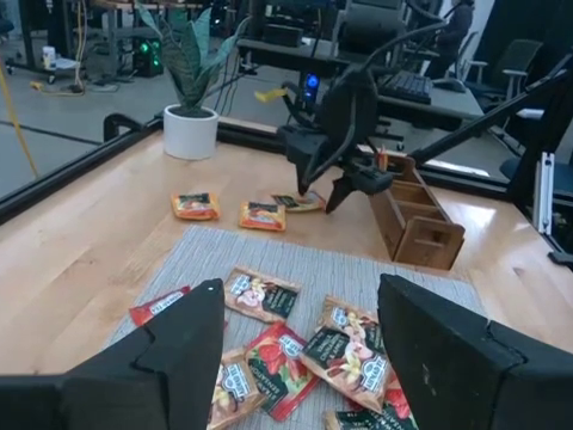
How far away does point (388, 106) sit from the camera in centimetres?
121.3

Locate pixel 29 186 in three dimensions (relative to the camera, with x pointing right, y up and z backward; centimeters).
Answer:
(-32.3, 3.5, -46.4)

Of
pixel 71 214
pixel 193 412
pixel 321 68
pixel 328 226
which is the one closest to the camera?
pixel 193 412

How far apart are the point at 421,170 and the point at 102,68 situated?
4205 mm

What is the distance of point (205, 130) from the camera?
2.180ft

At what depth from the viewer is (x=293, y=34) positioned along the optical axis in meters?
1.188

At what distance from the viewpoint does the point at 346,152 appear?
0.461 meters

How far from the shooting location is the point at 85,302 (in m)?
0.343

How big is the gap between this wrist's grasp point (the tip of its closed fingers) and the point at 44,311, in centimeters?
31.3

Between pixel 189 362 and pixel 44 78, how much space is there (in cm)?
451.0

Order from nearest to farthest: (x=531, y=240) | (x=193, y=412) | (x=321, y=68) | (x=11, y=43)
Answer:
(x=193, y=412) → (x=531, y=240) → (x=321, y=68) → (x=11, y=43)

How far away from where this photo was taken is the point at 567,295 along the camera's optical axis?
0.499 meters

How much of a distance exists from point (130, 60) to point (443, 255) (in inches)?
193.70

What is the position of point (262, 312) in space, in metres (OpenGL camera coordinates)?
(-0.023, -0.090, -0.356)

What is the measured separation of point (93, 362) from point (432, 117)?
127.6 centimetres

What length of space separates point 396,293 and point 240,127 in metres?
0.782

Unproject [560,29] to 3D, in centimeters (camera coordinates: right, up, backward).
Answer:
(243.3, 165.3, -358.7)

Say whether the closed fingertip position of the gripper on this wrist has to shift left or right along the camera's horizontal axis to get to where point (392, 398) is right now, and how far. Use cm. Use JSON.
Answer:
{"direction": "right", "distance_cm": 7.7}

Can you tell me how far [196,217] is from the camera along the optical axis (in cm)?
50.1

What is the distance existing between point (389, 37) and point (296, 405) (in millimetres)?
415

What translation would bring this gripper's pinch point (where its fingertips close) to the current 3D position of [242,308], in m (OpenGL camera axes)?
(-0.044, -0.067, -0.247)

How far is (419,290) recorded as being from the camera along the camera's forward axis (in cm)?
9.4

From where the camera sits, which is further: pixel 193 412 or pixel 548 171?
pixel 548 171

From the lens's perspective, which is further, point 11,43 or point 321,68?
point 11,43

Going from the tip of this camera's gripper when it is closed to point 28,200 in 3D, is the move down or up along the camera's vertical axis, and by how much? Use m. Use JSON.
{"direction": "up", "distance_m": 0.039}

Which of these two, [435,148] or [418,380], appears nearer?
[418,380]

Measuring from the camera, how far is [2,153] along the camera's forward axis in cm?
235.9
